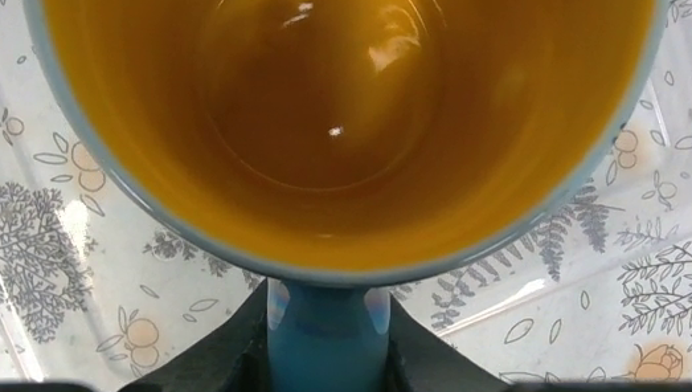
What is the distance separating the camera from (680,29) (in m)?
0.206

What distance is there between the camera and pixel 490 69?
0.114m

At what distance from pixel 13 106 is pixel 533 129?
161 mm

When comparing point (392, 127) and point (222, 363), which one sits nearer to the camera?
point (222, 363)

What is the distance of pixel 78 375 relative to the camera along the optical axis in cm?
18.3

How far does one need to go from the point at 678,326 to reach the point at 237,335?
7.15 inches

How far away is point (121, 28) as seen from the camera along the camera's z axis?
0.095 m

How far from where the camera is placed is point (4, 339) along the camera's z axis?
7.07 inches

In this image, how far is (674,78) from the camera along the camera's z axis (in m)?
0.207

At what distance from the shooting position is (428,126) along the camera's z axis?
0.454ft

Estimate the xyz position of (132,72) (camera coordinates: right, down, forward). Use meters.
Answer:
(-0.036, -0.021, 0.096)

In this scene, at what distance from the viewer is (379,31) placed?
145 mm

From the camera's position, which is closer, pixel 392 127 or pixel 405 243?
pixel 405 243

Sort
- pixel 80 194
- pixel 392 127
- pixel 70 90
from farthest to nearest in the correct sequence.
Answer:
pixel 80 194 → pixel 392 127 → pixel 70 90

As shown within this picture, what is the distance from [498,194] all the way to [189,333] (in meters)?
0.134

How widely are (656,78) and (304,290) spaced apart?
0.173 m

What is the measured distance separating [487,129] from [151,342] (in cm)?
13.5

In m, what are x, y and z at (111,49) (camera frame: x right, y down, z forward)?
(-0.037, -0.023, 0.089)

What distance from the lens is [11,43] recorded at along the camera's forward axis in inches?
6.97

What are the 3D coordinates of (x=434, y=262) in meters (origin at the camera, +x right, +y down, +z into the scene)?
(0.011, 0.009, 0.073)

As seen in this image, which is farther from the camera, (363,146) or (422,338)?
(363,146)

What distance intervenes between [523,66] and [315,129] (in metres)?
0.061

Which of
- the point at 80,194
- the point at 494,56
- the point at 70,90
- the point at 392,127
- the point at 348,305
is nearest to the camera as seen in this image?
the point at 70,90
